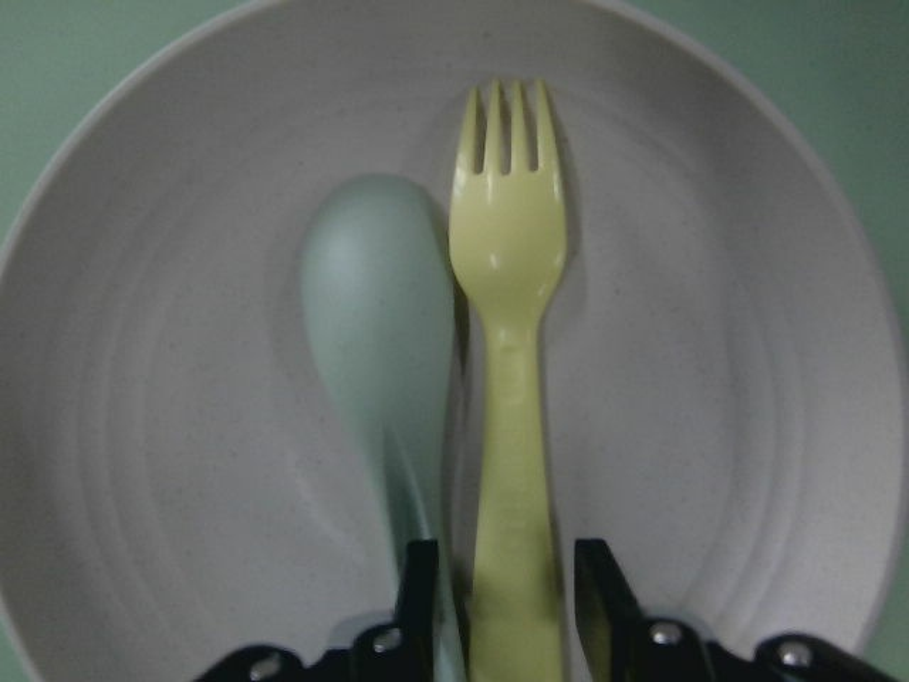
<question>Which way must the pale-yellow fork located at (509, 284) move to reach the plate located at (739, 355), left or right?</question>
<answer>Right.</answer>
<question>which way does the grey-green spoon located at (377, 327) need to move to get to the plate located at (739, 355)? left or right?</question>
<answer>Right.</answer>
